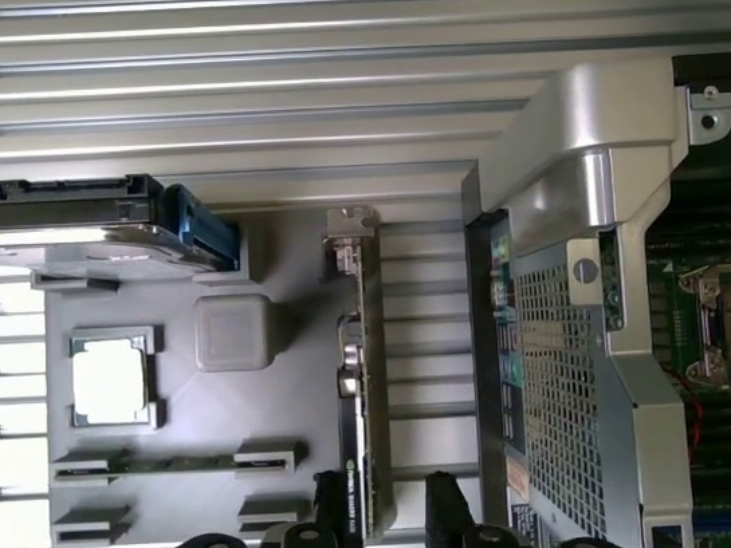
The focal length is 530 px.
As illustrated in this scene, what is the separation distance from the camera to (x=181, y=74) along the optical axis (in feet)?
1.164

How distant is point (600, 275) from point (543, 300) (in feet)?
0.191

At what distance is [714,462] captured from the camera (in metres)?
0.323

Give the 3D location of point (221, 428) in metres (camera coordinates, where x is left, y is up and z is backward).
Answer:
(0.092, -0.098, -0.330)

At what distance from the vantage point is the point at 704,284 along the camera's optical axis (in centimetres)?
33.1

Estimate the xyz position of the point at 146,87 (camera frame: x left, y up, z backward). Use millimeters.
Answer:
(148, 126, -353)

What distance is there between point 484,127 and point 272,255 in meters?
0.164

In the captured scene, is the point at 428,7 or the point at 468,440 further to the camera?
the point at 428,7

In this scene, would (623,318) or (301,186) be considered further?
(301,186)

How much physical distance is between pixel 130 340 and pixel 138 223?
0.158 metres

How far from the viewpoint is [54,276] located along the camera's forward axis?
0.294 m

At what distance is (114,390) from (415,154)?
0.795ft

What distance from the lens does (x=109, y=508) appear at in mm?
321

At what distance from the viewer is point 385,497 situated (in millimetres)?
315

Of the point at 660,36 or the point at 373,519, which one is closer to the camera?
the point at 373,519

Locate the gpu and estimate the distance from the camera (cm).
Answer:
(370, 405), 27.2 cm

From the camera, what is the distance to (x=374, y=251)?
342mm

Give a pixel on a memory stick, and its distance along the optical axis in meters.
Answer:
(172, 462), 0.318 meters

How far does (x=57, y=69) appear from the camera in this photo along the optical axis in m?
0.355
